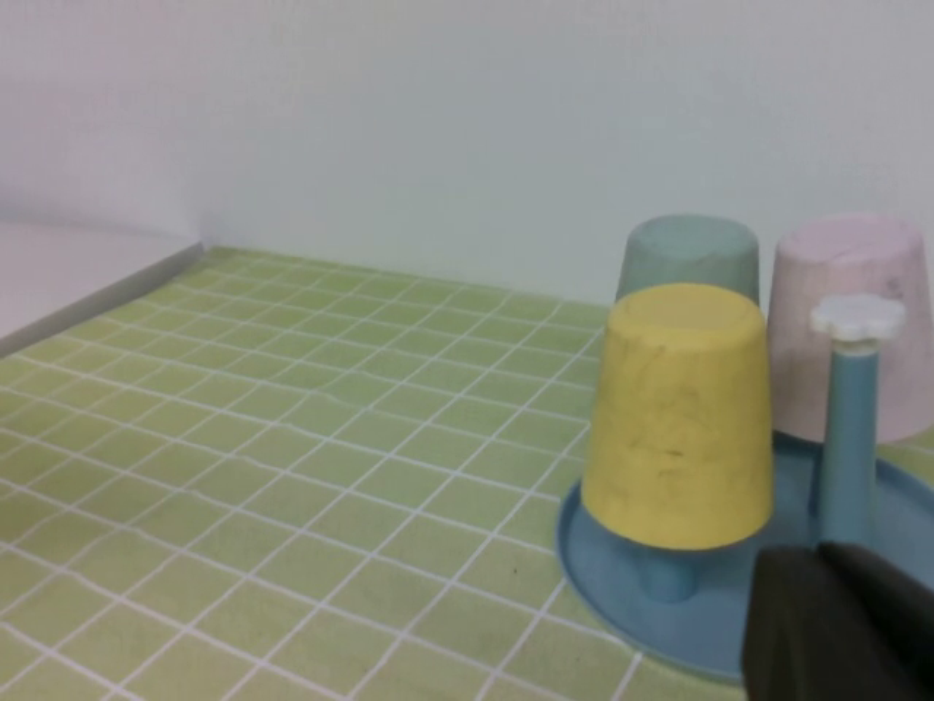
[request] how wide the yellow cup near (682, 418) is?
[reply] 66 mm.
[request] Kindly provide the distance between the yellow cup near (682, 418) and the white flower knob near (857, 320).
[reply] 68 mm.
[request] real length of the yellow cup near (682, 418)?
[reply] 102 mm.
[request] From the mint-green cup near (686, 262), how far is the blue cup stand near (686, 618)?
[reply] 154 mm.
